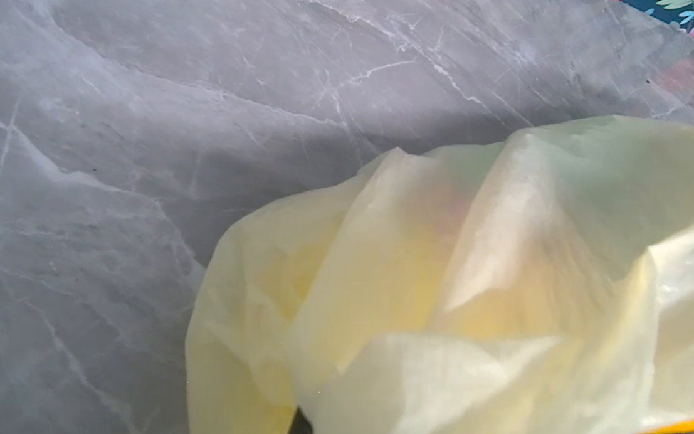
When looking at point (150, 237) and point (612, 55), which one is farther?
point (612, 55)

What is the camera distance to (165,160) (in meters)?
0.17

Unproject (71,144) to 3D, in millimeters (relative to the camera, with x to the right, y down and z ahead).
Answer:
(-108, -27, 158)

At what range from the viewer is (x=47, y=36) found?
0.17 metres

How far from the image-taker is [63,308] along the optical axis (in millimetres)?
141

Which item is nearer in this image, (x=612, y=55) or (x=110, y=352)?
(x=110, y=352)

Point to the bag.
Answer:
(501,323)

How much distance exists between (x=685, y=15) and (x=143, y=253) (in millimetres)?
653

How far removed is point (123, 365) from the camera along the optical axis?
14.5cm

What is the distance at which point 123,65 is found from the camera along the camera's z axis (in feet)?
0.58

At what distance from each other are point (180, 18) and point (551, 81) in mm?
274

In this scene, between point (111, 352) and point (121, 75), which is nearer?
point (111, 352)

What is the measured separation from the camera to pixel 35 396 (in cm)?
13.2

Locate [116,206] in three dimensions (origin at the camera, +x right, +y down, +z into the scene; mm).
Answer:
(-90, -4, 159)

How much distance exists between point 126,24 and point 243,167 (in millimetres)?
83

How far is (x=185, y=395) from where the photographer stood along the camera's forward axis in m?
0.15

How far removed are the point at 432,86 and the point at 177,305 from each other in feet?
0.63

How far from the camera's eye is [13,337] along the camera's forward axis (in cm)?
13.3
